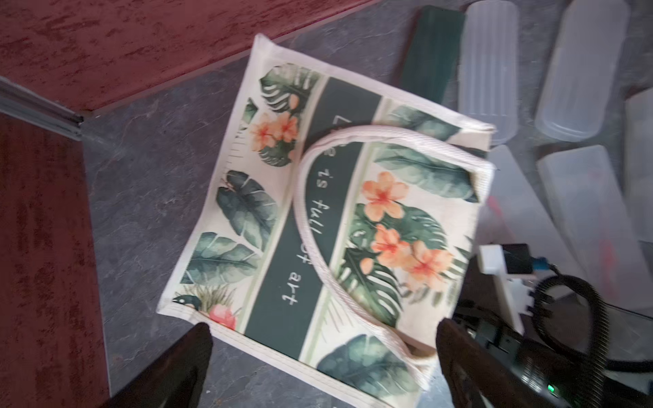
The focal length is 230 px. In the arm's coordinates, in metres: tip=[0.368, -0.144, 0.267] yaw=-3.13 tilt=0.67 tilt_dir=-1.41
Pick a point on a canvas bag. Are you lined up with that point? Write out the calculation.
Canvas bag: pixel (318, 211)
Spot straight below the gripper: (339, 284)
Offset right in the picture ~ -0.019 m
Offset up in the picture ~ 0.065 m
Picture right, in the arm's axes = (cos(yaw), sin(yaw)) = (cos(-3.13), sin(-3.13)) = (-1.000, -0.012)
Picture up, in the arm's axes = (-sin(yaw), cos(yaw)) = (0.012, -1.000)
Move = offset right * picture right + offset up * picture up = -0.019 * (-1.000, -0.012) + 0.065 * (0.012, -1.000) = (0.020, -0.065) m
New position = tip + move = (0.368, -0.144) + (0.020, -0.065) = (0.388, -0.209) m
Length of the move = sqrt(0.020**2 + (-0.065)**2) = 0.068 m
Lined up (within 0.02 m)? 0.068 >= 0.02, so no
